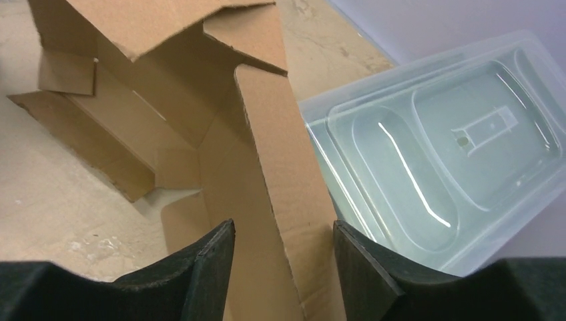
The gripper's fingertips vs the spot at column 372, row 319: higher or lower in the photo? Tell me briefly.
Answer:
The gripper's fingertips are higher in the photo.
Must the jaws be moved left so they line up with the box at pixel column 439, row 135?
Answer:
No
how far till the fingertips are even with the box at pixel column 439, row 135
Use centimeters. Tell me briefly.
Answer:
About 12.0 centimeters along the axis.
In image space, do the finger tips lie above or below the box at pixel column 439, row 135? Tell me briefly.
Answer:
In the frame, the finger tips are below the box at pixel column 439, row 135.
